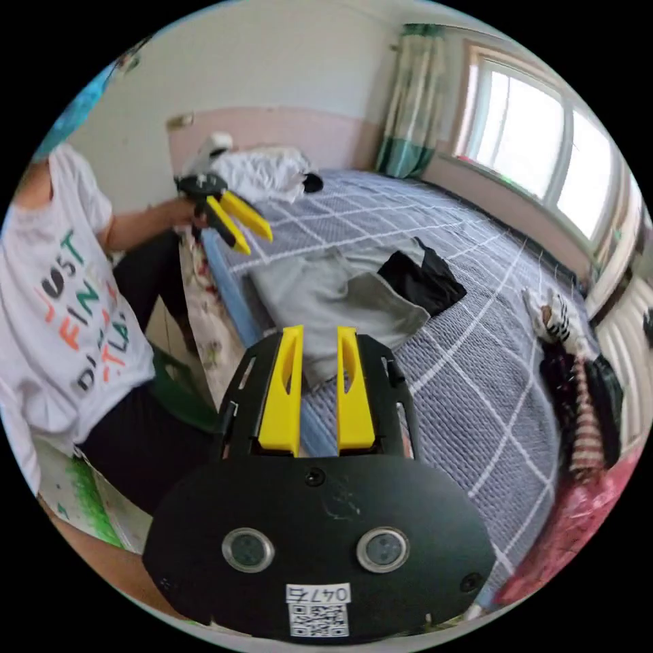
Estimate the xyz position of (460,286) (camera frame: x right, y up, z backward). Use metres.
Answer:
(0.328, 0.108, -0.396)

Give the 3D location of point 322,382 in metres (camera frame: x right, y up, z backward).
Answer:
(-0.007, -0.069, -0.244)

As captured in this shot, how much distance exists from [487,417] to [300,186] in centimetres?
96.5

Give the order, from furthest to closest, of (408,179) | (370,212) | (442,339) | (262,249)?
(408,179)
(370,212)
(262,249)
(442,339)

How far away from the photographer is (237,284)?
340mm

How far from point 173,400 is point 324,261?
1.769 feet

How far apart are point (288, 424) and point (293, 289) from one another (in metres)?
0.30

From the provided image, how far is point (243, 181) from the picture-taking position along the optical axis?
1.933 feet

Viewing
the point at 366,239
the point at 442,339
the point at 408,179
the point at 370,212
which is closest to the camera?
the point at 442,339

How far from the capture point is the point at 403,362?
0.929ft

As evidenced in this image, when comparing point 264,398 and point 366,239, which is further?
point 366,239

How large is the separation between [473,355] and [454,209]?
51.58 inches

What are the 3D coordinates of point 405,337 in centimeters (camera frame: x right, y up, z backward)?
(12.5, -1.1, -29.1)

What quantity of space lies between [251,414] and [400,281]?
0.38 m

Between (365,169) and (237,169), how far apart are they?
1.63 m

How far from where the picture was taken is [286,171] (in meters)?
0.66

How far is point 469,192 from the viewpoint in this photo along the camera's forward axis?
1184 millimetres

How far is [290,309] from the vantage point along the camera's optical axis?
1.026 feet

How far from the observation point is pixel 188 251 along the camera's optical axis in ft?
1.40

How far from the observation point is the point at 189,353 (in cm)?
74.1

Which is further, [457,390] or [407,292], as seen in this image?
[407,292]

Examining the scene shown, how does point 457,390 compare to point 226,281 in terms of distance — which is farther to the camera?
point 226,281

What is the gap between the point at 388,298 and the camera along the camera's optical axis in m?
0.31
